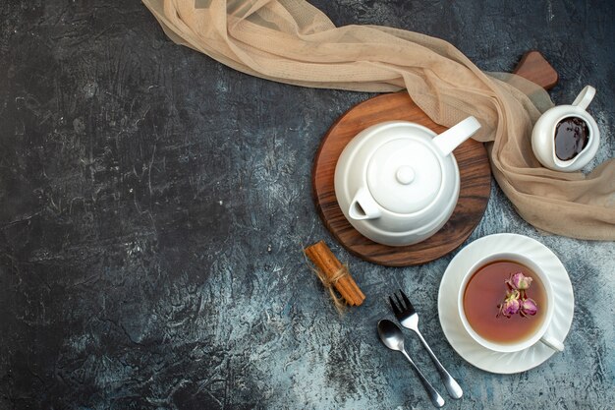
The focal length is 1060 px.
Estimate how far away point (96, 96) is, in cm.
121.9
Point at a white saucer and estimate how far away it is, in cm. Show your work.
Location: (455, 320)
Opposite edges: (475, 365), (533, 239)
Size in pixels = sqrt((533 - 475)^2 + (365 - 239)^2) = 139 px
Actual size: about 15.4 cm
Distance from the camera = focal length * actual size / size in pixels = 1060 * 15.4 / 139 = 117.4 cm
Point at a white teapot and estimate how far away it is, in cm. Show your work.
Location: (400, 180)
Opposite edges: (348, 219), (477, 121)
Size in pixels = sqrt((477 - 348)^2 + (219 - 121)^2) = 162 px
Actual size: about 16.8 cm
Distance from the camera = focal length * actual size / size in pixels = 1060 * 16.8 / 162 = 109.9 cm
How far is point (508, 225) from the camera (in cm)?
121.9
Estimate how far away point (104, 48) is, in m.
1.226
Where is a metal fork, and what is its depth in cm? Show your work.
Location: (413, 324)
Opposite edges: (393, 294), (459, 397)
Size in pixels = sqrt((459 - 393)^2 + (397 - 294)^2) = 122 px
Actual size: about 13.7 cm
Distance from the camera = focal length * actual size / size in pixels = 1060 * 13.7 / 122 = 119.0 cm
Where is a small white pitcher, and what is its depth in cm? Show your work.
Location: (550, 131)
Opposite edges: (546, 166), (592, 87)
Size in pixels = sqrt((592 - 546)^2 + (166 - 87)^2) = 91 px
Actual size: about 10.0 cm
Distance from the camera = focal length * actual size / size in pixels = 1060 * 10.0 / 91 = 116.5 cm
